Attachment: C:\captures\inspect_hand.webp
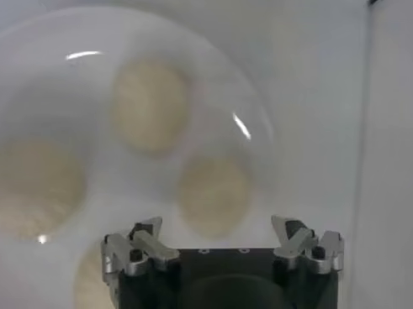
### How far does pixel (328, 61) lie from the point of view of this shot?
Approximately 14.4 inches.

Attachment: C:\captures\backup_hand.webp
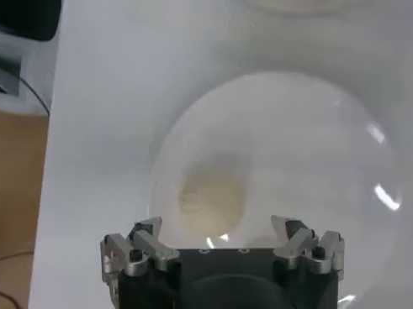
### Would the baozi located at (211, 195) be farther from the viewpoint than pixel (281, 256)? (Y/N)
Y.

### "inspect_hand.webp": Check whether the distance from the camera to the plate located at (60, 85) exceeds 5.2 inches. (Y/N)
Y.

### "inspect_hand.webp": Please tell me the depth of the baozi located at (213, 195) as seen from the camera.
Approximately 11.8 inches.

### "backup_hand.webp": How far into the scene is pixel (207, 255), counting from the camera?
Approximately 6.2 inches.

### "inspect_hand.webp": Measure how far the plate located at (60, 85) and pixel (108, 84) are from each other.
Approximately 1.6 inches.

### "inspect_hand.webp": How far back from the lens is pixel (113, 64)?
Approximately 10.1 inches.

